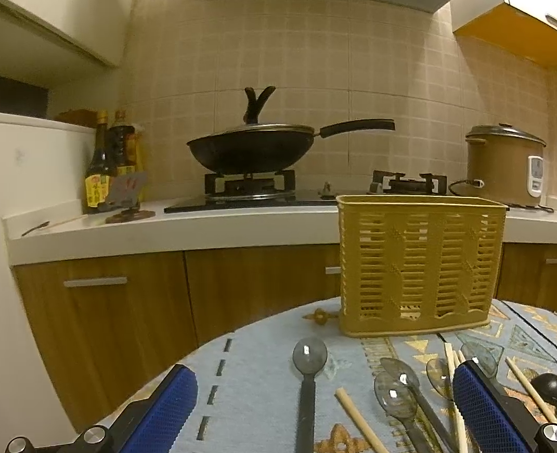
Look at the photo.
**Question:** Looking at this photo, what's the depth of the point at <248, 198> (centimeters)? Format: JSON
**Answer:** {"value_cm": 69.5}

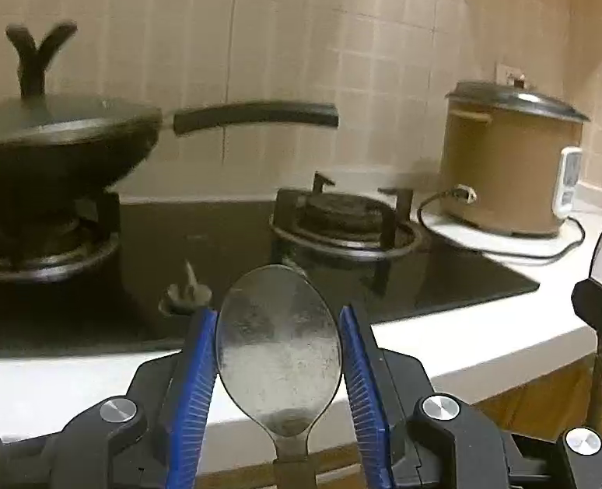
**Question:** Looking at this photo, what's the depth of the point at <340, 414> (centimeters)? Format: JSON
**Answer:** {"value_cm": 33.3}

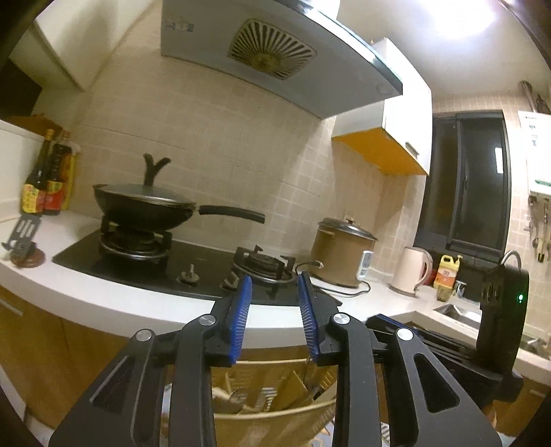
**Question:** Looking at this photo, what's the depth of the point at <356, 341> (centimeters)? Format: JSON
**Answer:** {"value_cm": 6.4}

